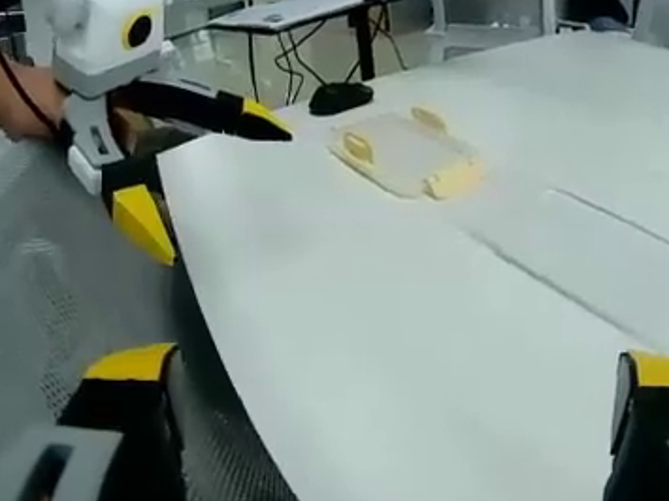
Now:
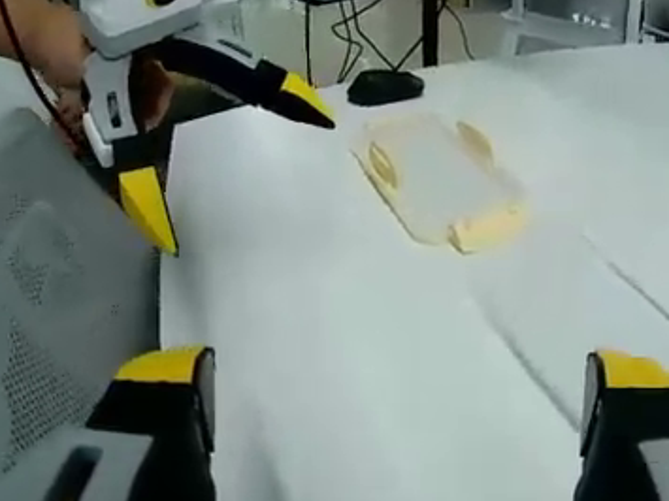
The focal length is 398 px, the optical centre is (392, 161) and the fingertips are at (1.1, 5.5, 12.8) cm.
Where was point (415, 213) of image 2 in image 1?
[393, 178]
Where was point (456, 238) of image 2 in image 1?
[431, 189]
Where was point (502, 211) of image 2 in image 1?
[464, 164]
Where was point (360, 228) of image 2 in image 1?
[350, 196]
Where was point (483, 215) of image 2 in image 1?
[449, 169]
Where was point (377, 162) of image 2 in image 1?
[354, 147]
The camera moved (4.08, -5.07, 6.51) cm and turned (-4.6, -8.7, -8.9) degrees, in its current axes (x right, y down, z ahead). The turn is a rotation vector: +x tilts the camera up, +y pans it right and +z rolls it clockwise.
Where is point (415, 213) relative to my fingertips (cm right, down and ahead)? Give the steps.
Same point in image 1: (393, 178)
Lens distortion: small
With the camera's turn undone = (393, 178) rotated by (4.6, 8.7, 8.9) degrees = (454, 151)
Shift in y = 151 - 213 = -62 px
Pixels from centre = 151 - 161 = -10 px
Depth = (focal length × move down - pixels from centre × move ahead) / shift = (398 × (-5.07) - (-10) × 6.51) / (-62) = (-2017.86 - (-65.1)) / (-62) = -1952.76 / (-62) = 31.5 cm
Right of the camera = (x - centre x) × depth / focal length = (415 - 392) × 31.5 / 398 = 1.8 cm
Down from the camera = (y - centre y) × depth / focal length = (213 - 161) × 31.5 / 398 = 4.1 cm
Offset = (right, down, depth) - fingertips = (1.8, 4.1, 31.5) - (1.1, 5.5, 12.8) = (0.7, -1.4, 18.7) cm
If I closed now, would that point be between the fingertips? no
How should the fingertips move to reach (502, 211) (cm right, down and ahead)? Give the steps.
Same point in image 1: (464, 164)
Lens distortion: small
With the camera's turn undone = (464, 164) rotated by (4.6, 8.7, 8.9) degrees = (530, 148)
Shift in y = 148 - 211 = -63 px
Pixels from centre = 148 - 161 = -13 px
Depth = (focal length × move down - pixels from centre × move ahead) / shift = (398 × (-5.07) - (-13) × 6.51) / (-63) = (-2017.86 - (-84.63)) / (-63) = -1933.23 / (-63) = 30.7 cm
Right of the camera ≈ 8.8 cm
Down from the camera ≈ 4.0 cm
Offset = (right, down, depth) - fingertips = (8.8, 4.0, 30.7) - (1.1, 5.5, 12.8) = (7.7, -1.5, 17.9) cm
If I closed now, would that point be between the fingertips? no
